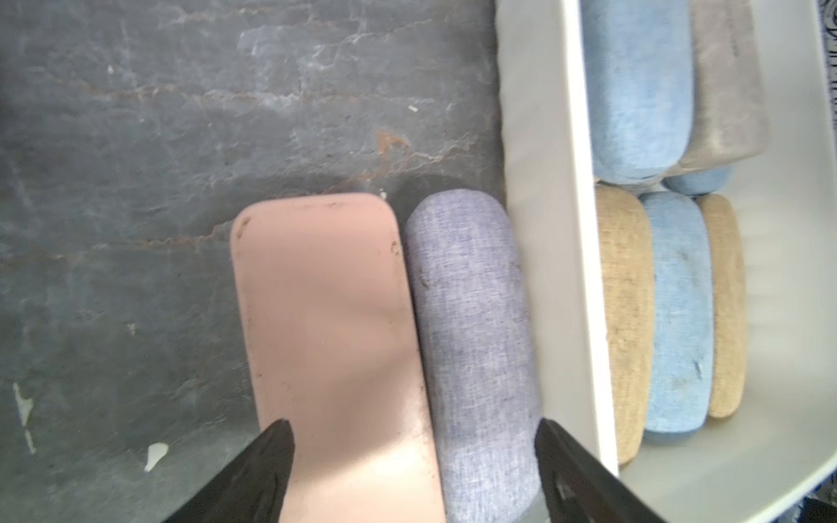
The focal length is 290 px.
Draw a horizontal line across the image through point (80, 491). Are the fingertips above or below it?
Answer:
above
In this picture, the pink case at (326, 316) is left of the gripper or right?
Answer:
left
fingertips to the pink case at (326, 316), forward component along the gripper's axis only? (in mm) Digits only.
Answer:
36
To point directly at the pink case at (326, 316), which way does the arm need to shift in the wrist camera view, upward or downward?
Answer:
up
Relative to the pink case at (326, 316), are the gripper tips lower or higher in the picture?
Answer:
lower
